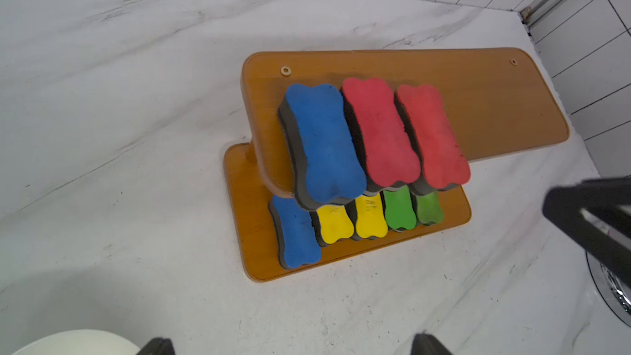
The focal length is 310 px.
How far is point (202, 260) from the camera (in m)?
0.288
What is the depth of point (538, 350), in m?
0.363
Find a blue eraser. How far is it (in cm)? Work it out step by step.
Pixel: (297, 238)
Edge pixels: (276, 233), (313, 226)
Size in pixels = sqrt((313 - 276)^2 + (233 - 226)^2) = 38 px
Actual size: about 3.6 cm
Depth = focal length * actual size / size in pixels = 310 * 3.6 / 38 = 29.4 cm
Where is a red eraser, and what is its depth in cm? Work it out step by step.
Pixel: (443, 162)
Edge pixels: (424, 85), (444, 189)
Size in pixels = sqrt((444 - 424)^2 + (189 - 85)^2) = 106 px
Actual size: about 6.9 cm
Depth = focal length * actual size / size in pixels = 310 * 6.9 / 106 = 20.2 cm
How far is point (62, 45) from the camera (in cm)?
31.9
